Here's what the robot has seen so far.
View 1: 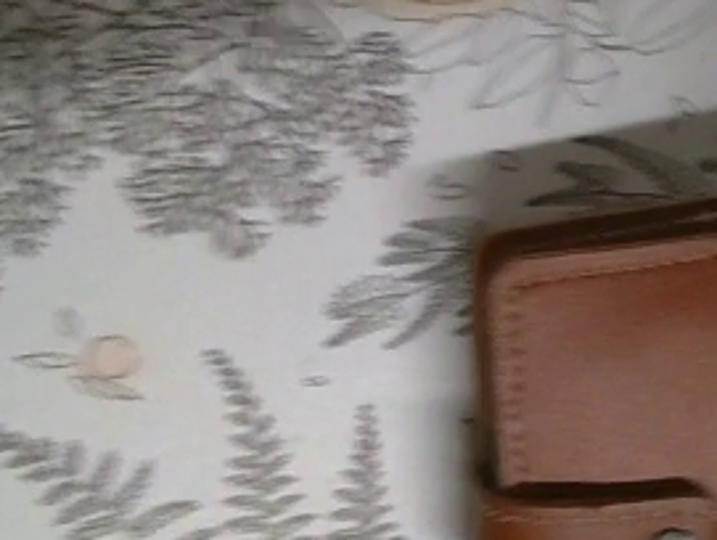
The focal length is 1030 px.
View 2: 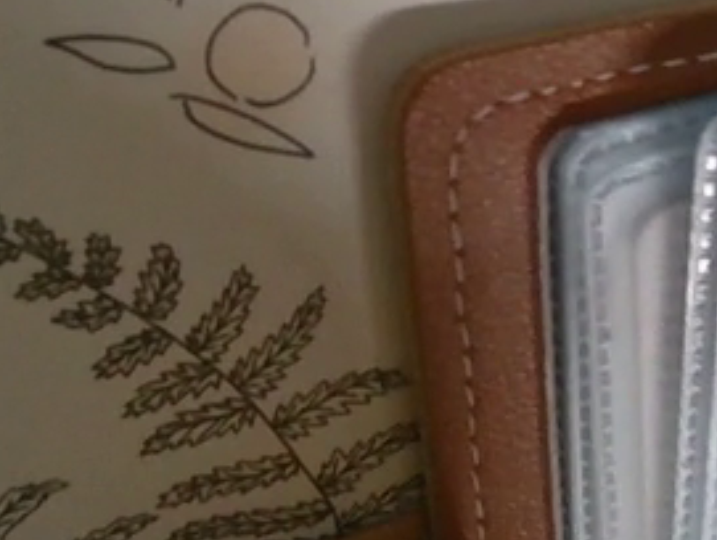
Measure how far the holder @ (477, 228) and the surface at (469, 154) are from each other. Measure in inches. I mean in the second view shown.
0.2 in
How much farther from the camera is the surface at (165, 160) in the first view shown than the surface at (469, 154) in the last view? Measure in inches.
3.4 in
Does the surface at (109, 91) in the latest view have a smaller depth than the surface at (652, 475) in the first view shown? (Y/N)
Y
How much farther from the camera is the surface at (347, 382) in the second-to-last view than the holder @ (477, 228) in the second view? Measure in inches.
4.0 in
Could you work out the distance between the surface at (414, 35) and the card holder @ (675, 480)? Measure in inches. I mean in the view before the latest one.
3.4 in
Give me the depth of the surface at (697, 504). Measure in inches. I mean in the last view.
3.5 in
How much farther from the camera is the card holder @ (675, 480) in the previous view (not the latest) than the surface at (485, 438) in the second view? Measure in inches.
3.4 in
